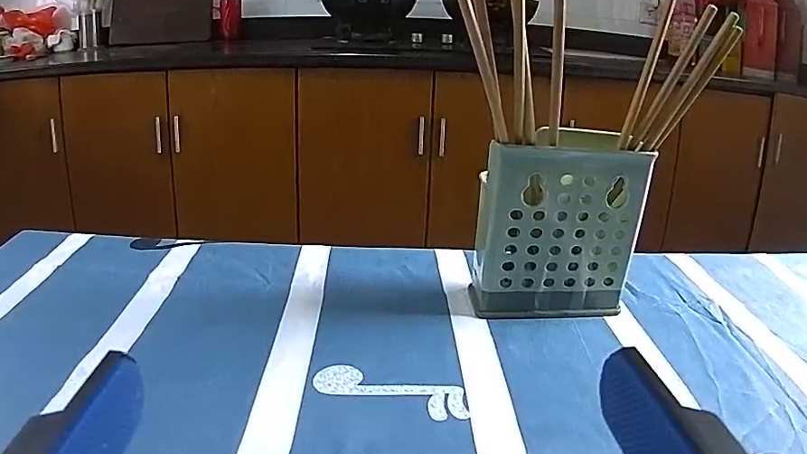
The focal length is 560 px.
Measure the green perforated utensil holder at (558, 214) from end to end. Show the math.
Physical size ≈ 15.4 cm
Endpoints: (555, 314), (571, 130)
Size in pixels = √((571 − 555)² + (314 − 130)²) = 185 px
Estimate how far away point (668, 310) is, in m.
0.44
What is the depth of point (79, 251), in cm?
51.5
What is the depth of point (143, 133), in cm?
155.1
